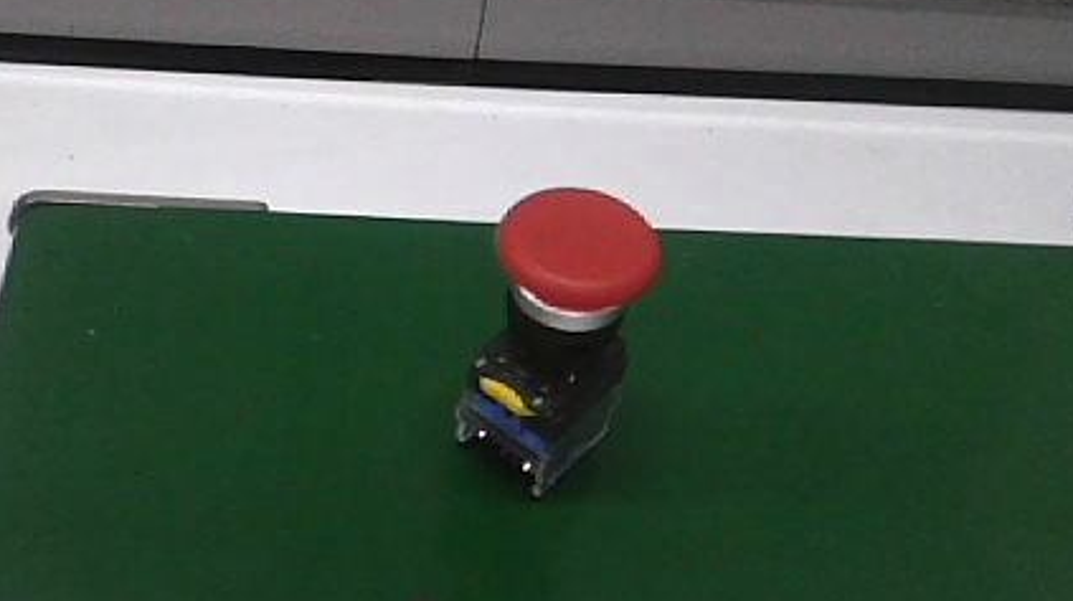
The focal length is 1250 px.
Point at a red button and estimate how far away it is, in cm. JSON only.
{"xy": [577, 247], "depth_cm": 29.9}
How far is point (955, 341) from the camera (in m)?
0.386
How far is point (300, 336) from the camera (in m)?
0.368
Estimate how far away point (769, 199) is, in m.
0.533
